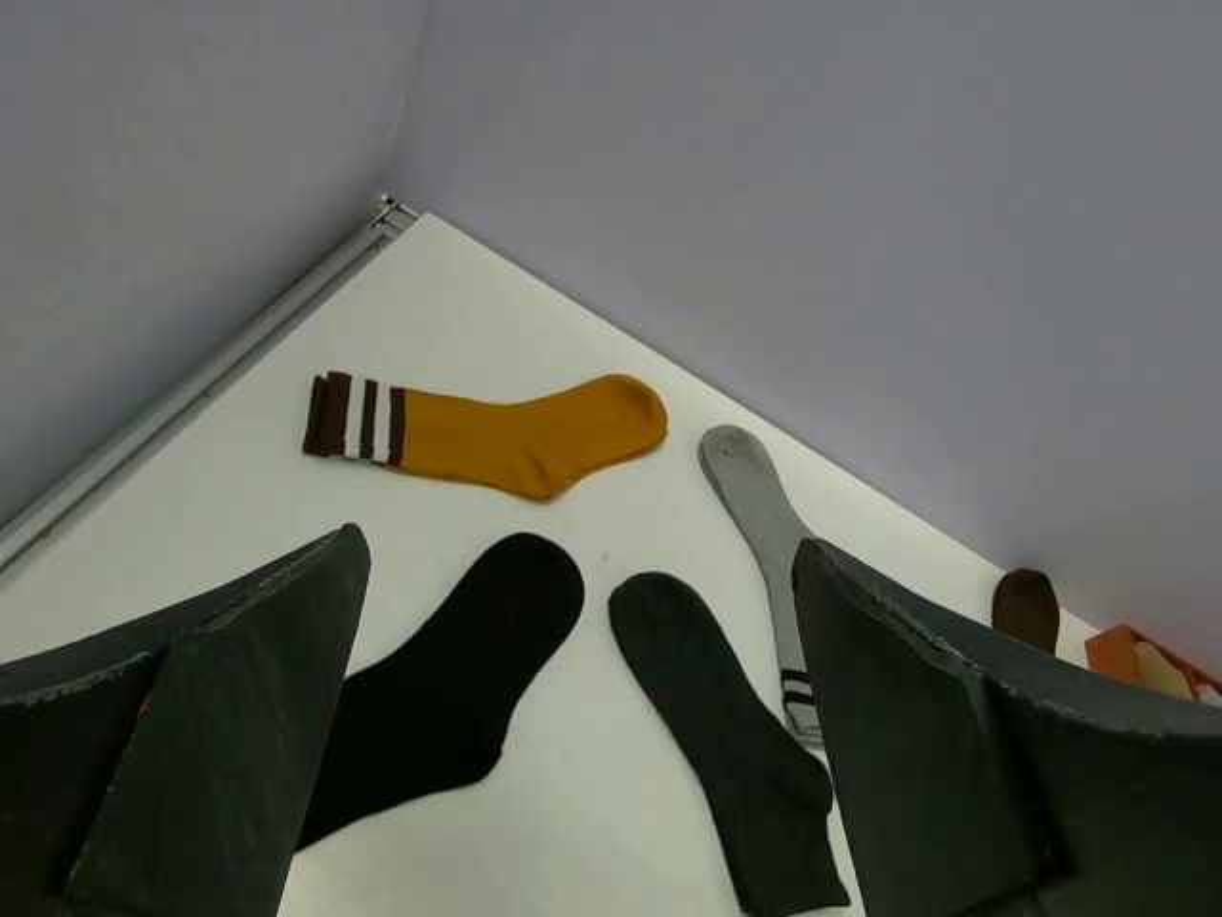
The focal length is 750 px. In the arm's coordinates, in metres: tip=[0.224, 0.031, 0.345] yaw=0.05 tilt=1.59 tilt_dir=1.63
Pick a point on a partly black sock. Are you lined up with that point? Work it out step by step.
Partly black sock: pixel (766, 788)
Spot straight below the gripper: (302, 879)
Gap right in the image ≈ 0.289 m
Gap up in the image ≈ 0.084 m
Image right, in the arm's axes = (cos(yaw), sin(yaw)) = (cos(0.05), sin(0.05)) = (0.999, 0.050)
Image up, in the arm's axes = (-sin(yaw), cos(yaw)) = (-0.050, 0.999)
Move = gap right * image right + gap up * image up = 0.289 * (0.999, 0.050) + 0.084 * (-0.050, 0.999) = (0.285, 0.098) m
New position = tip + move = (0.224, 0.031) + (0.285, 0.098) = (0.509, 0.129) m
Length of the move = sqrt(0.285^2 + 0.098^2) = 0.301 m
Lined up (within 0.02 m)? 0.301 >= 0.02, so no
